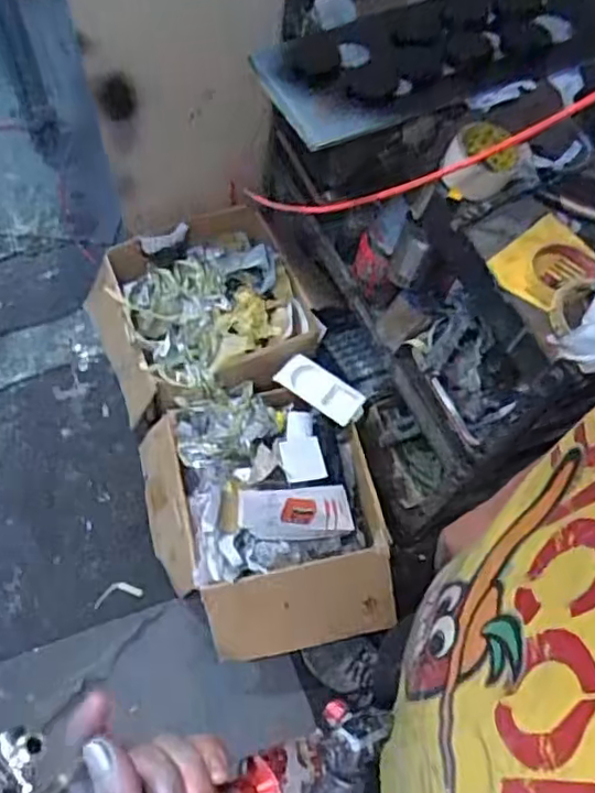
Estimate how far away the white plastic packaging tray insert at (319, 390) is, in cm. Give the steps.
Edges: (284, 364), (360, 416)
Physical size ~ 17.8 cm
Size in pixels = sqrt((360 - 284)**2 + (416 - 364)**2) = 92 px
Focal length ~ 660 px
Distance = focal length * physical size / size in pixels = 660 * 17.8 / 92 = 127.7 cm
